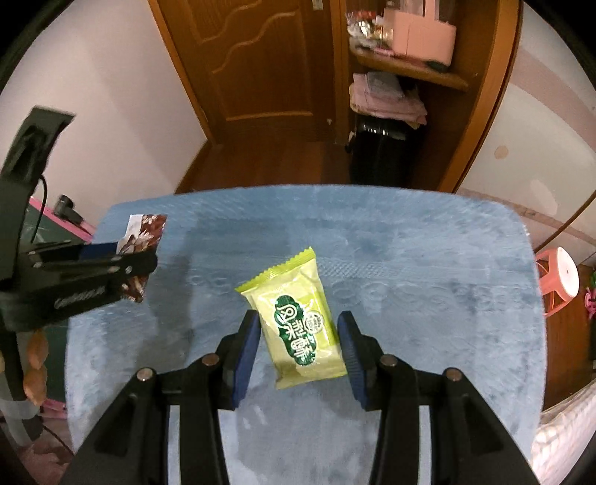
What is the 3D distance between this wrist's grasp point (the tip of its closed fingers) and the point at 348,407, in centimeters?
10.1

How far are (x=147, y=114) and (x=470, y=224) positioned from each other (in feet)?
4.152

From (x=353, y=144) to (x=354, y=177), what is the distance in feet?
0.521

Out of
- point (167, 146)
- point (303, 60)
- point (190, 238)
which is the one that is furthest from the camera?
point (167, 146)

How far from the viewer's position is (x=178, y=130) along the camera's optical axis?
1.011m

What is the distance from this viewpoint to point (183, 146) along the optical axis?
43.26 inches

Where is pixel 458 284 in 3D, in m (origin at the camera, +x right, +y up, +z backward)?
(0.159, -0.027, -0.185)

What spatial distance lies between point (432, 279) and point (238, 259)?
193 mm

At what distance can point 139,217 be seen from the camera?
18.3 cm

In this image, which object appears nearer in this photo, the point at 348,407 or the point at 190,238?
the point at 348,407

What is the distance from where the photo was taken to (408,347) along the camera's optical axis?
17.0 cm

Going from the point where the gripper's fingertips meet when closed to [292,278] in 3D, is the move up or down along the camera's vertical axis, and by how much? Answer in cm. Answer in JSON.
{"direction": "up", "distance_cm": 2.4}

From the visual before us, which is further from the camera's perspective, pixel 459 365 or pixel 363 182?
pixel 363 182

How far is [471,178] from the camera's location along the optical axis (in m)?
0.545

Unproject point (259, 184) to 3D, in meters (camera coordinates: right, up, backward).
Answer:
(-0.209, 0.383, -1.153)

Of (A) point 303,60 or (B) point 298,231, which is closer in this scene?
(B) point 298,231

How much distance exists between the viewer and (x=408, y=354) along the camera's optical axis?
0.168 m

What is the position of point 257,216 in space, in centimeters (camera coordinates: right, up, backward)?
(-4.4, 4.5, -24.4)

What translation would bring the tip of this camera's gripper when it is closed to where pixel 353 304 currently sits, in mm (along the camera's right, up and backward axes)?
(47, -5, -64)

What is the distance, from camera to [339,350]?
110 millimetres

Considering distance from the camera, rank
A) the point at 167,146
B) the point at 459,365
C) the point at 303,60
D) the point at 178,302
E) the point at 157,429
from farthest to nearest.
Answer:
1. the point at 167,146
2. the point at 303,60
3. the point at 178,302
4. the point at 459,365
5. the point at 157,429

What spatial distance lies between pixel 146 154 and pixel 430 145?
4.027 ft

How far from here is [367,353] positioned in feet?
0.268

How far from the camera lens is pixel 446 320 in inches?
6.85

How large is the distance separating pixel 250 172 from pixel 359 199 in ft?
3.593

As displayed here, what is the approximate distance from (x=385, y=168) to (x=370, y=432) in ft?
3.062

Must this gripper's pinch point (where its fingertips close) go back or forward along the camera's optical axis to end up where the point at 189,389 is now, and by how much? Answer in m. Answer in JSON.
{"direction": "back", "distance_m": 0.069}
